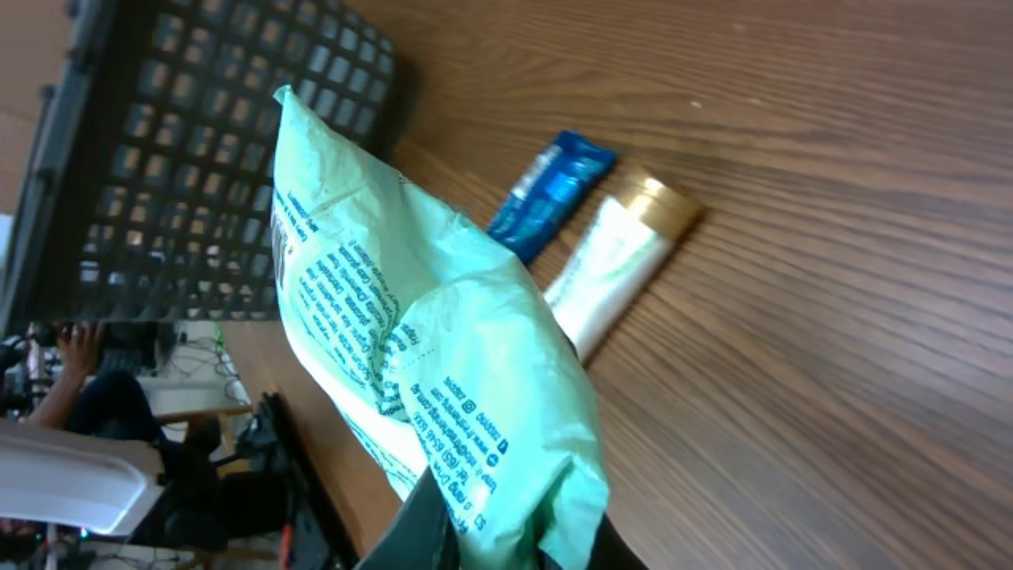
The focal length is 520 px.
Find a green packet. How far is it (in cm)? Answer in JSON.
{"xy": [431, 345], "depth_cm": 8.9}
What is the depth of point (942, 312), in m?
0.234
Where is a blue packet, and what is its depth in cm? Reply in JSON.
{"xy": [572, 165], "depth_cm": 36.6}
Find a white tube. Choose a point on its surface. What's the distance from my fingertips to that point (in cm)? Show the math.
Where the fingertips would meet: pixel (500, 471), depth ≈ 9.5 cm
White tube: pixel (641, 220), depth ≈ 30.3 cm
Ahead = object depth − fingertip depth = 30.3 − 9.5 = 20.8 cm
Right of the fingertips ≈ 8.3 cm
Down from the fingertips ≈ -7.1 cm
Distance = √(ahead² + right² + down²) = √(20.8² + 8.3² + (-7.1)²) = 23.5 cm
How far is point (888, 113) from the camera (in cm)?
26.3
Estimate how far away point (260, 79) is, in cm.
45.7
